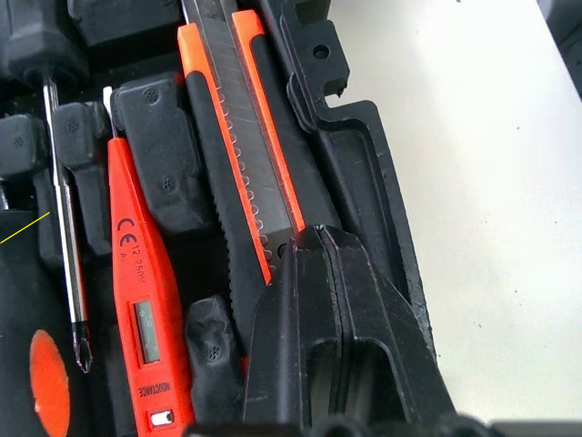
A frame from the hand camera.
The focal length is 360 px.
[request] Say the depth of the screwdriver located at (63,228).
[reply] It's 108 millimeters away.
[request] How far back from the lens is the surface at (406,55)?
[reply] Its depth is about 128 millimeters.
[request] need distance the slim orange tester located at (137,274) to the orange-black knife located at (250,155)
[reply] About 45 millimeters.
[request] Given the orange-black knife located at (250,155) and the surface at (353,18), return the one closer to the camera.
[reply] Going with the orange-black knife located at (250,155).
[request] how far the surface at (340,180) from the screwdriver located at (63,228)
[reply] Just about 84 millimeters.
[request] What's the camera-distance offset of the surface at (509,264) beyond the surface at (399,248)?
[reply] It's 25 millimeters farther away.
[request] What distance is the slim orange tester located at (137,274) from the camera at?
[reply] The depth is 99 millimeters.
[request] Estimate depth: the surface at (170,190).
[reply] Somewhere near 102 millimeters.
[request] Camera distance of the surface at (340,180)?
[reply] I'd estimate 99 millimeters.
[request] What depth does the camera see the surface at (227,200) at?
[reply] Close to 99 millimeters.
